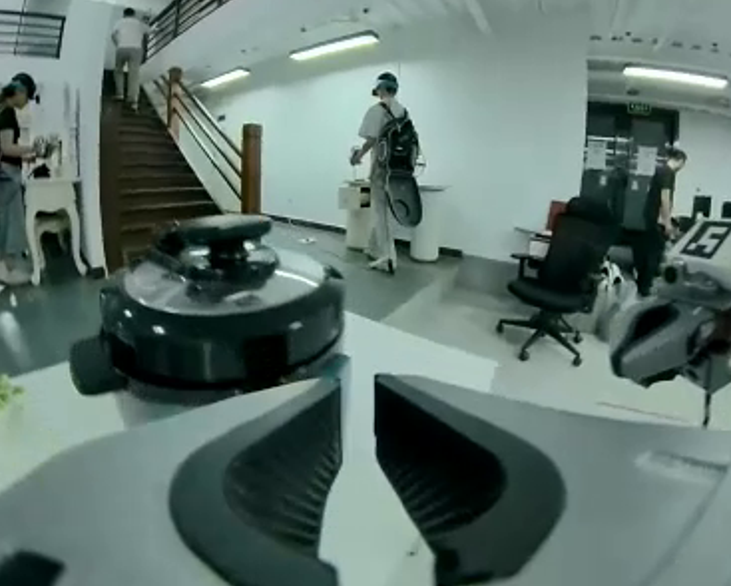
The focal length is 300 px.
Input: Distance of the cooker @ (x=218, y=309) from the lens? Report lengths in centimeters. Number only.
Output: 21.0
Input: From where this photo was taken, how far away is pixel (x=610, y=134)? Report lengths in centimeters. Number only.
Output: 367.7
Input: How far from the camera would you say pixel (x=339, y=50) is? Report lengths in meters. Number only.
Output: 3.057
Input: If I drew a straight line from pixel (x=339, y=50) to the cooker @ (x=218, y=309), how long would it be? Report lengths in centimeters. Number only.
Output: 420.5
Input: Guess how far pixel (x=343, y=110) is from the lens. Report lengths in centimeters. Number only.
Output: 331.1
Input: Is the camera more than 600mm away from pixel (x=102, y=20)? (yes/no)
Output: yes
